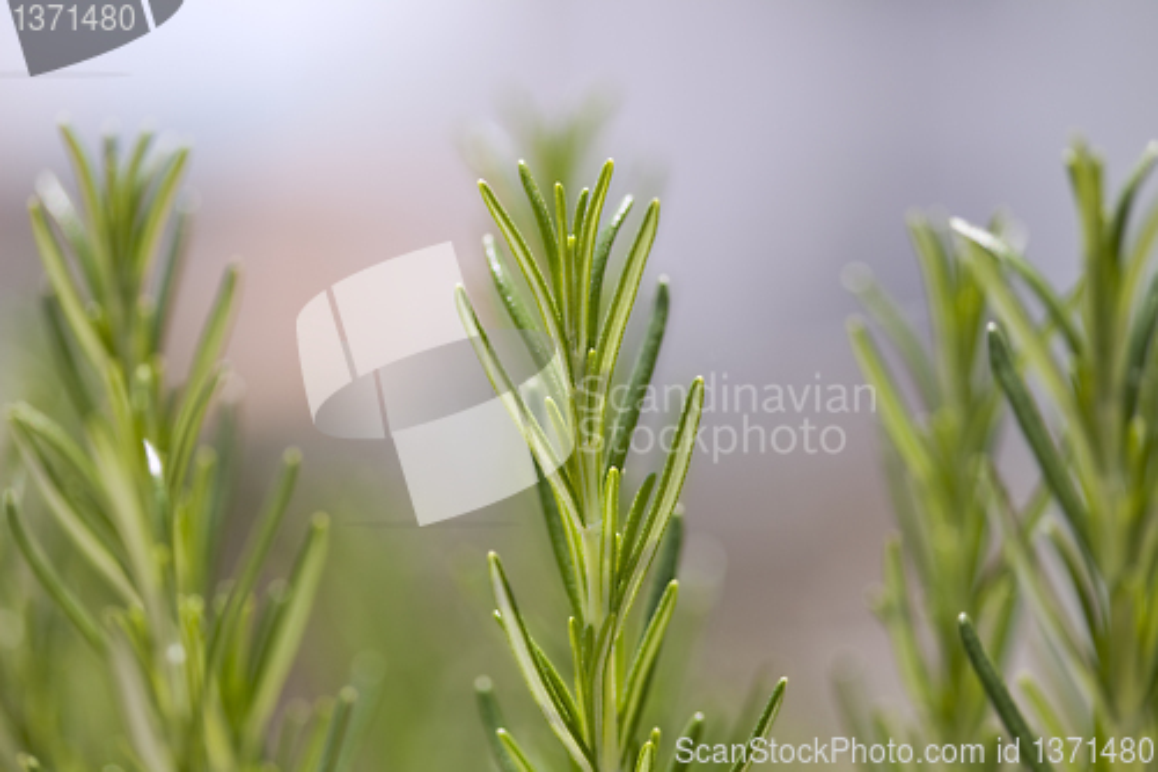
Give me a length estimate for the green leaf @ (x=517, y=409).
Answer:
2.5 cm
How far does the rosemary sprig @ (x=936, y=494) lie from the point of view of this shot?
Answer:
18.3 cm
